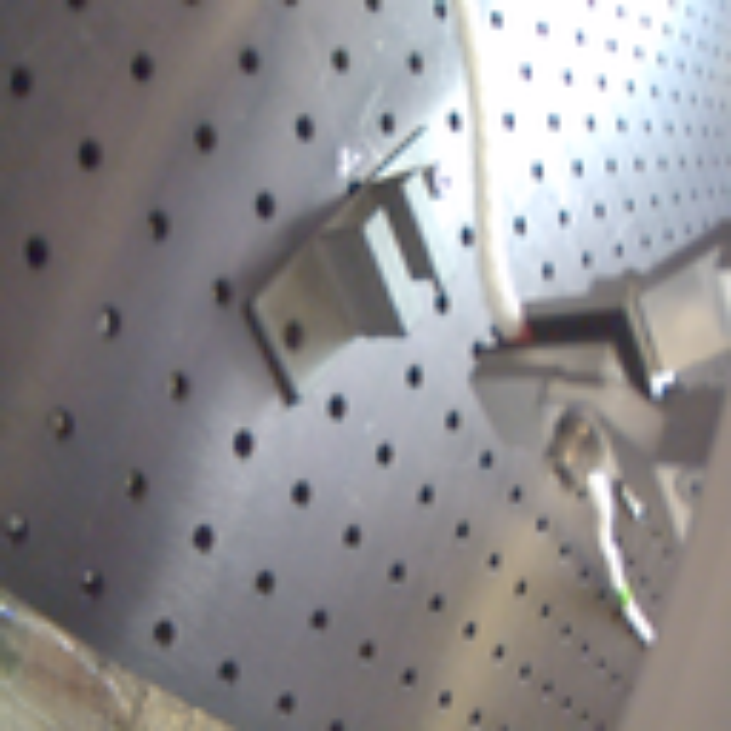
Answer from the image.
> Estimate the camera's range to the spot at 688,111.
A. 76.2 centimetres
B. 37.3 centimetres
B
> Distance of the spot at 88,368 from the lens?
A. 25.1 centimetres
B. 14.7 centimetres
B
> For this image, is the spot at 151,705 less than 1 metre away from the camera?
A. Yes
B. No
A
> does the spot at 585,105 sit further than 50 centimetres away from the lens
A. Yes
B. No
B
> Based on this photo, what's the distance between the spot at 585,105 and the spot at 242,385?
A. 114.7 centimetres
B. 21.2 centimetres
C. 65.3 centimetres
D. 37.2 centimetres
B
